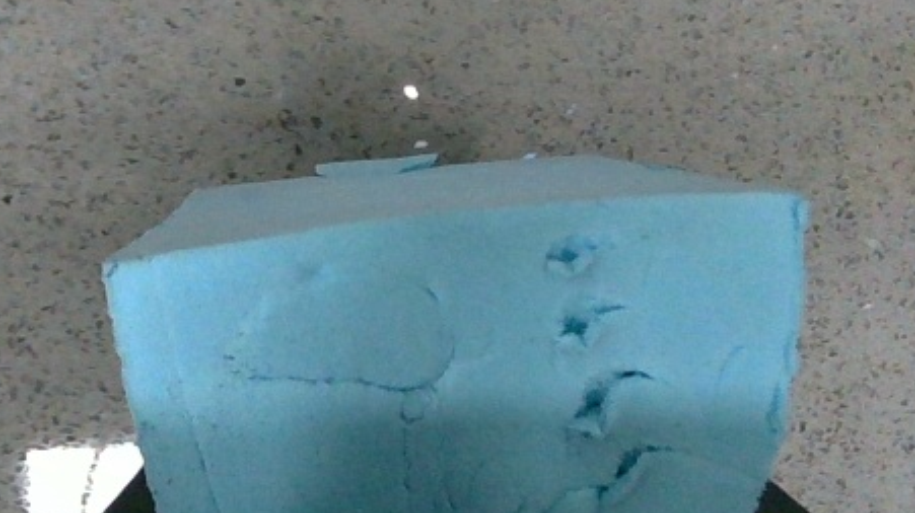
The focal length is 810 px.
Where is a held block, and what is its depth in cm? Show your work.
Position in the image: (471, 455)
Edge pixels: (141, 446), (780, 446)
Size in pixels = 780 - 141 = 639 px
Physical size ~ 5.6 cm
Distance = focal length * physical size / size in pixels = 810 * 5.6 / 639 = 7.1 cm
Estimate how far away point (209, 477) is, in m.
0.069
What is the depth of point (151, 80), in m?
0.225
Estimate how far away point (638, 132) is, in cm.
24.3
